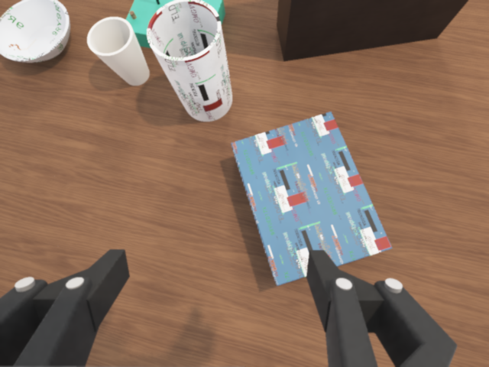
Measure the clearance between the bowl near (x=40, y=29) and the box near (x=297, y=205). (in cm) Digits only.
28.8

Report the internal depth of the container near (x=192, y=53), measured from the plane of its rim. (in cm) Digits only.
11.8

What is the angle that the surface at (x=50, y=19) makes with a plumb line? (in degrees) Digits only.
46

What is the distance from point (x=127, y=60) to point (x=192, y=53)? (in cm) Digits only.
8.0

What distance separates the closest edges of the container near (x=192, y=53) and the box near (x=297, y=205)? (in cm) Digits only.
5.9

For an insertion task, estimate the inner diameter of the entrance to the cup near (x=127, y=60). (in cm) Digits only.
4.9

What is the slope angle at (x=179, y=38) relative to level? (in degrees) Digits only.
90

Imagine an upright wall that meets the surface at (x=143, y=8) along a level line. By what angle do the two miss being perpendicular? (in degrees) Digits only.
0

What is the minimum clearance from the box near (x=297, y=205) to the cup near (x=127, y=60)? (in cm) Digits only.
16.7

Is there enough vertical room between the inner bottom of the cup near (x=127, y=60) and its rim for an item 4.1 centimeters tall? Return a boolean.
true

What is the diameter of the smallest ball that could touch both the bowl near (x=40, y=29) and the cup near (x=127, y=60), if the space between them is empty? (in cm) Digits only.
7.7

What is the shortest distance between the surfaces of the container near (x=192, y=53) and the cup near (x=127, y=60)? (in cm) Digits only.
5.2

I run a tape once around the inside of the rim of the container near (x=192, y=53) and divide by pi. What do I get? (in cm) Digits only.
6.5

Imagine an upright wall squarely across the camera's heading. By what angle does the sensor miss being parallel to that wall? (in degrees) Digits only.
75

